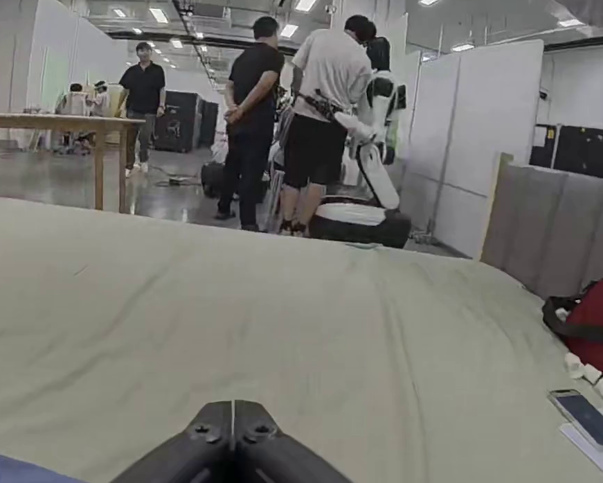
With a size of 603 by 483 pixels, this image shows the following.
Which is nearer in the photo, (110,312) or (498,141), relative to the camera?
(110,312)

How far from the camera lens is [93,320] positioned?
1.662 feet

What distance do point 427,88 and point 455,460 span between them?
399.3 centimetres

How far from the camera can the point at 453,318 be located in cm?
76.2

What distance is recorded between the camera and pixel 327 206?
2.711 meters

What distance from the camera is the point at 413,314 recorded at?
0.751 metres

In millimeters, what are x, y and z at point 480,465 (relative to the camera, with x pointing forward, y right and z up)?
(366, 207, -241)

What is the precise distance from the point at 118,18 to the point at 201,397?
28.747 ft

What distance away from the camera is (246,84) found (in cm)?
258.0

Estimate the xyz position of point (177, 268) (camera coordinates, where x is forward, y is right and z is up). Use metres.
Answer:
(0.775, -0.253, -0.056)

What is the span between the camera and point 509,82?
2.611 meters

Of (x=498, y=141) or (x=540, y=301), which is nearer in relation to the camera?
(x=540, y=301)

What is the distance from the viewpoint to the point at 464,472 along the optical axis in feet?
1.158

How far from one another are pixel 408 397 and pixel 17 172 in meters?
5.358

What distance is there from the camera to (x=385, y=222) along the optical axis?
103.69 inches

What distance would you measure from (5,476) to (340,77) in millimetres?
2593

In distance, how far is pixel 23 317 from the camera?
463 millimetres

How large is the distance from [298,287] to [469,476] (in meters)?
0.512

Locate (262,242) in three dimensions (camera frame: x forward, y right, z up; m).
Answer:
(1.069, -0.107, -0.004)

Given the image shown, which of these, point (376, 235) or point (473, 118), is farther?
point (473, 118)

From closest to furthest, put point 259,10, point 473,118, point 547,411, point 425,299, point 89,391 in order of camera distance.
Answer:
point 89,391 < point 547,411 < point 425,299 < point 473,118 < point 259,10

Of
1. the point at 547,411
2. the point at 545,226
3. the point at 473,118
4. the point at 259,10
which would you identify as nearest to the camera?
the point at 547,411

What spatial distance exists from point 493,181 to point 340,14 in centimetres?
539.6
